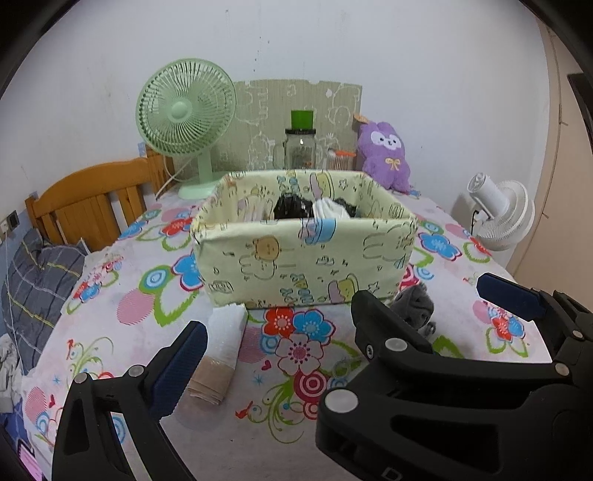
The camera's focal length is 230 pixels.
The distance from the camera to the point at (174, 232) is 36 centimeters.
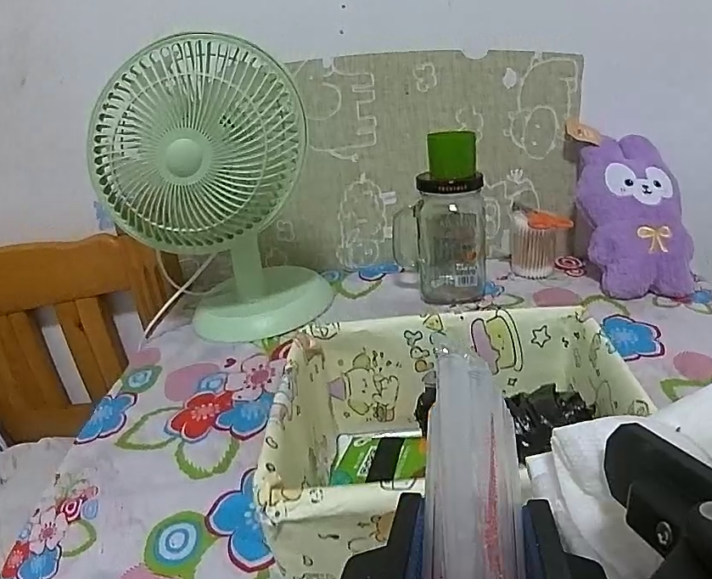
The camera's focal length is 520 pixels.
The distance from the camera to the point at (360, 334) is 35 centimeters.
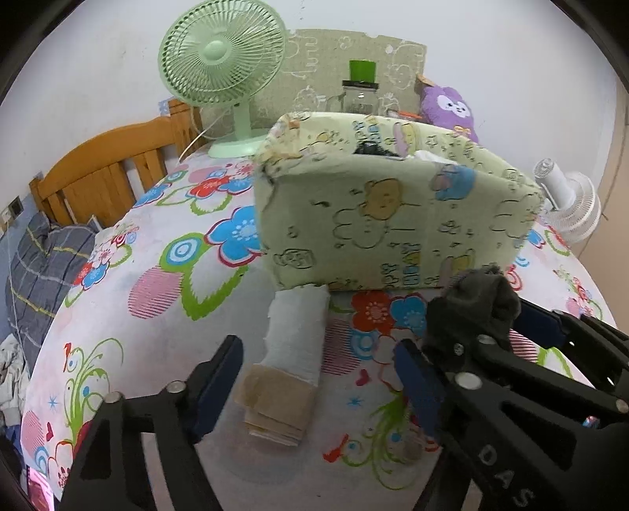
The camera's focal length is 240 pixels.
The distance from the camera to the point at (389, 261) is 15 centimeters.
